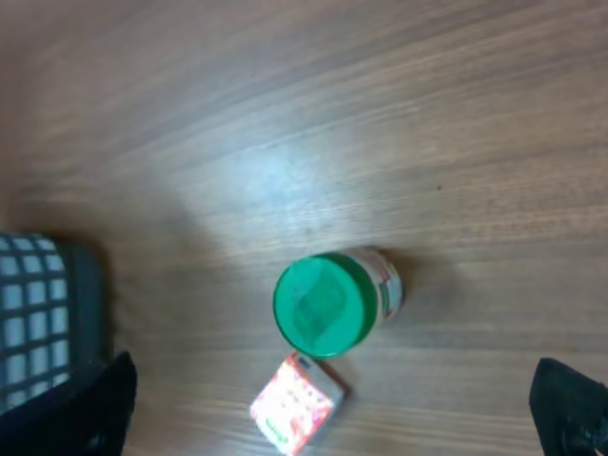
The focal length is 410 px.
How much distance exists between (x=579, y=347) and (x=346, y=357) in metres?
0.173

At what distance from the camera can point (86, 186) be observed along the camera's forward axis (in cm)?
51.2

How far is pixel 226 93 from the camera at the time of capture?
40.2 centimetres

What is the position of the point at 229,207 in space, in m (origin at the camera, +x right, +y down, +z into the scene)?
(-0.071, -0.020, 0.403)

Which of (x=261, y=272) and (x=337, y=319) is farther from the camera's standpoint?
(x=261, y=272)

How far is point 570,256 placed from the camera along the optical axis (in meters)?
0.262

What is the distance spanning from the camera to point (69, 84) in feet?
1.722

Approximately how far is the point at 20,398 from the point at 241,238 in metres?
0.269

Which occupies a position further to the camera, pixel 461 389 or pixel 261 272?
pixel 261 272

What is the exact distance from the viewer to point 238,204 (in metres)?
0.398

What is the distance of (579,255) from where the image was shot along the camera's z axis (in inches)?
10.21

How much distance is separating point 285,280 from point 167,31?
320 millimetres

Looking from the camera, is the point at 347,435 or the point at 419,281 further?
the point at 347,435

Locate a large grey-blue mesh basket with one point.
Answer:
(8,318)

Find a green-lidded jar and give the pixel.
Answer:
[327,304]

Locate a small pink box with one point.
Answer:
[300, 404]

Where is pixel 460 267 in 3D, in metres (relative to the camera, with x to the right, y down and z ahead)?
(0.116, 0.030, 0.298)

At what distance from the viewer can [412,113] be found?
1.025ft

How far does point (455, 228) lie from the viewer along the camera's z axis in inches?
11.76

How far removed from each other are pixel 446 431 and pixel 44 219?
1.762ft
